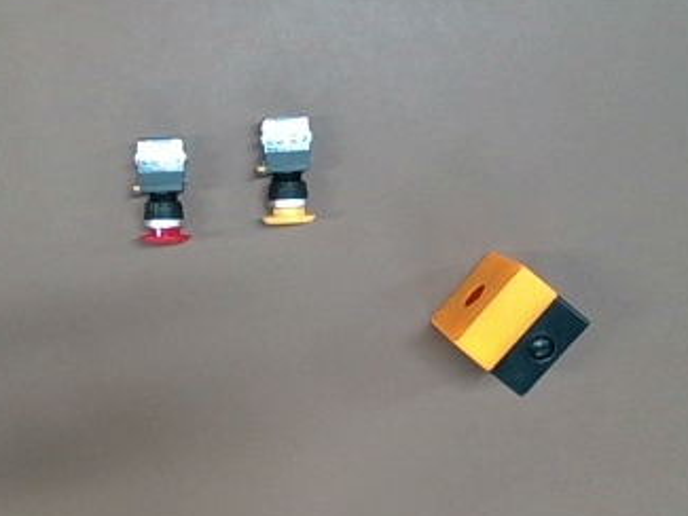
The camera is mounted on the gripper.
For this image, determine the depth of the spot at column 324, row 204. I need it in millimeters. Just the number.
635

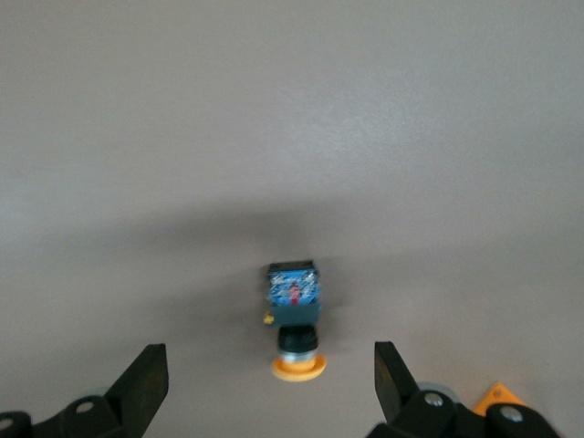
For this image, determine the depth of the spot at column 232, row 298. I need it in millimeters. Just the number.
264

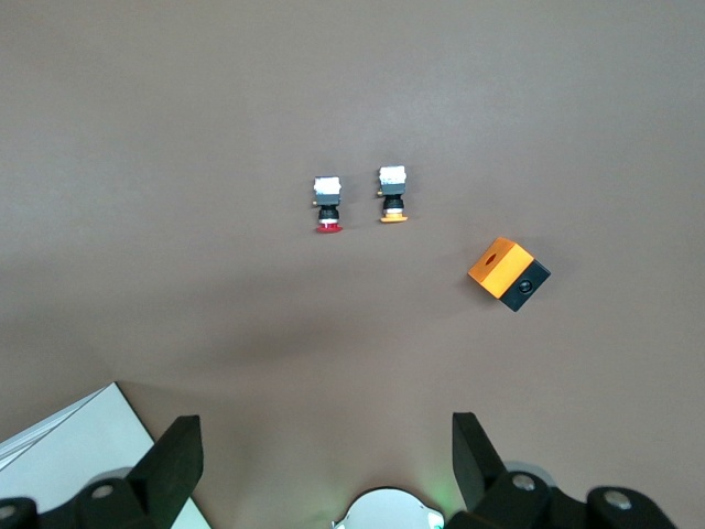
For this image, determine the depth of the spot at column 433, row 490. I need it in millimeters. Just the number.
717

